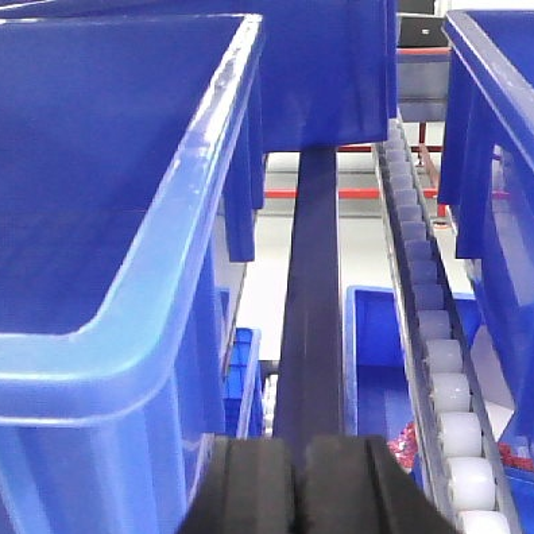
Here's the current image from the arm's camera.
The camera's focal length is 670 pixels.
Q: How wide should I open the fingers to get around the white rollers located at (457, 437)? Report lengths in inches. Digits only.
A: 0.9
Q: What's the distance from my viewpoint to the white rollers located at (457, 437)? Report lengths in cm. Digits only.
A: 39.5
